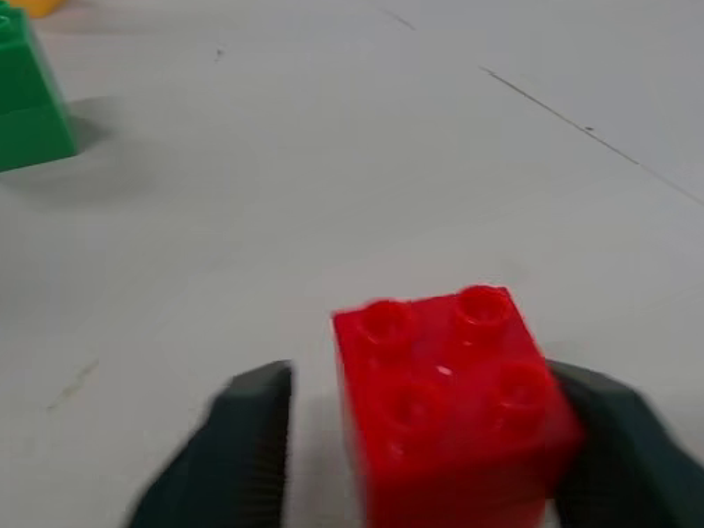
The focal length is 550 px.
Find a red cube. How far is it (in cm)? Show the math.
Pixel: (455, 418)
Edges: (356, 438), (570, 407)
Size in pixels = √((570 − 356)² + (438 − 407)²) = 216 px
Real size ≈ 3.2 cm
Depth = focal length × real size ÷ size in pixels = 550 × 3.2 ÷ 216 = 8.1 cm
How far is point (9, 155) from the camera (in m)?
0.176
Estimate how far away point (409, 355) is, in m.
0.085
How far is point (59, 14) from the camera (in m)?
0.265
